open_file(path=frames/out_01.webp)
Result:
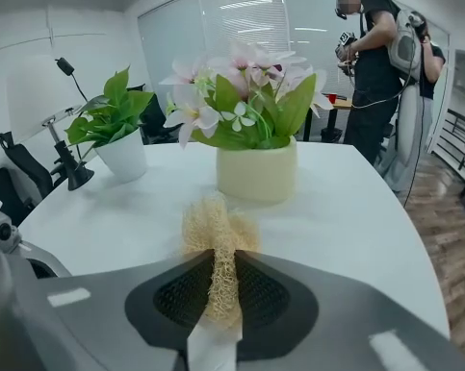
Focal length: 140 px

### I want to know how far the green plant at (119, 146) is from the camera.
~0.222 m

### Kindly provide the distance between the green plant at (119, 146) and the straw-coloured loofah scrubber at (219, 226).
~0.250 m

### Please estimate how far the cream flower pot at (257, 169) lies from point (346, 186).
~0.163 m

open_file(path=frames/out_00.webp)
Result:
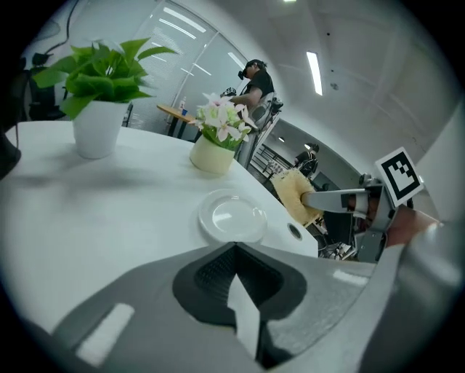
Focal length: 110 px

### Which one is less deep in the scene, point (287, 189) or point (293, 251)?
point (287, 189)

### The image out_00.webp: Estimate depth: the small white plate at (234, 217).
~0.201 m

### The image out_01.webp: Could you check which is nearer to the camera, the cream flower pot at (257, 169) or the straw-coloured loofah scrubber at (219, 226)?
the straw-coloured loofah scrubber

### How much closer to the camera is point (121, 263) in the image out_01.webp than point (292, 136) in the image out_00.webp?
3.288 m

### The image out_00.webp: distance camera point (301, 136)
~3.210 m

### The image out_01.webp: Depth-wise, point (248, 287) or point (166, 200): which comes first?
point (248, 287)

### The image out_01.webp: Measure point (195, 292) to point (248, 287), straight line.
~0.035 m

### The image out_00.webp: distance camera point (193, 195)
~0.194 m

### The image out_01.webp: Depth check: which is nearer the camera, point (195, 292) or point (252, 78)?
point (195, 292)

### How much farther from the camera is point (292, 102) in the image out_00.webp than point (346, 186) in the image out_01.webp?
2.596 m

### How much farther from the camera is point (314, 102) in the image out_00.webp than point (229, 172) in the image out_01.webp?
2.136 m

